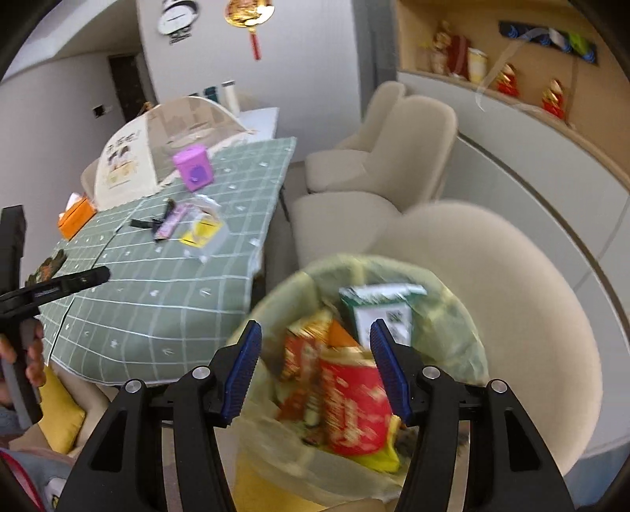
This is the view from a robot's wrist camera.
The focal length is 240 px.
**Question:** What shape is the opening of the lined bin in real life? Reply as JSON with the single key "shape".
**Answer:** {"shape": "round"}

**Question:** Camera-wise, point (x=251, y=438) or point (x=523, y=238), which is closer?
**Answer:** point (x=251, y=438)

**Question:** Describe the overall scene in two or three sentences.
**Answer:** A gripper with two blue-tipped fingers is held above a lined bin containing colourful discarded packaging. Behind it is a dining area with beige chairs and a table covered in a green checked cloth, holding several small items. Shelves with ornaments are on the right, and part of a person's hand holding a black device is visible on the left.

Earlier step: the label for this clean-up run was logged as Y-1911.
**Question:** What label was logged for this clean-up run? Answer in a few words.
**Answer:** Y-1911

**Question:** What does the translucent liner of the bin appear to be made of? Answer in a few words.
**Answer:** Thin plastic film

